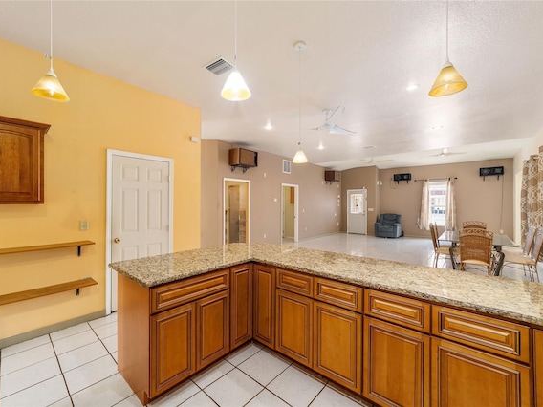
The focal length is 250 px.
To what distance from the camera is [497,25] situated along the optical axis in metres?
2.12

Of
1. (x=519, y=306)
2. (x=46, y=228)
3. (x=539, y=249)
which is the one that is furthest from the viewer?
(x=539, y=249)

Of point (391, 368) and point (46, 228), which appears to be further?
point (46, 228)

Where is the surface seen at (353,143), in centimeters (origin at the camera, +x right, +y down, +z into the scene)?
(204, -150, 623)

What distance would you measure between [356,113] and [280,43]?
7.29 feet

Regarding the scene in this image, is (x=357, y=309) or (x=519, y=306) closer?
(x=519, y=306)

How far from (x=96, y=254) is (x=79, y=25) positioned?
2325 mm

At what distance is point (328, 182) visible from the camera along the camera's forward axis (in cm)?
1043

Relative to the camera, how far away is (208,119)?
451 centimetres

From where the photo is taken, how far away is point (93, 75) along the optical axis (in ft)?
9.41

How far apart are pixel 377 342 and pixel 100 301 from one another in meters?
3.05

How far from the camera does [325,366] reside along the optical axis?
1.86 meters

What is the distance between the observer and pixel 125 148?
315 centimetres

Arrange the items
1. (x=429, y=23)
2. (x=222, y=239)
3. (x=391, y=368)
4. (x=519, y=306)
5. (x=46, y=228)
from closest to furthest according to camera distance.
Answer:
(x=519, y=306) → (x=391, y=368) → (x=429, y=23) → (x=46, y=228) → (x=222, y=239)

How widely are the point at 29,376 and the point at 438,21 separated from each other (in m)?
4.40

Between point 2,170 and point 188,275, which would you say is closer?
point 188,275

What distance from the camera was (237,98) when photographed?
69.3 inches

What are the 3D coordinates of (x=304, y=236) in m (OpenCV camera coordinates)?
(1.21, 1.22, 9.14)

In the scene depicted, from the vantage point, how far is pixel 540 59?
2599mm

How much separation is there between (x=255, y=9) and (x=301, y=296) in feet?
7.55

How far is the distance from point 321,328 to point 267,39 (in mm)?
2534

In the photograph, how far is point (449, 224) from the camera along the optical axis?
30.2 ft

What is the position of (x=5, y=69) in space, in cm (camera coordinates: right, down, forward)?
(-254, -128, 233)
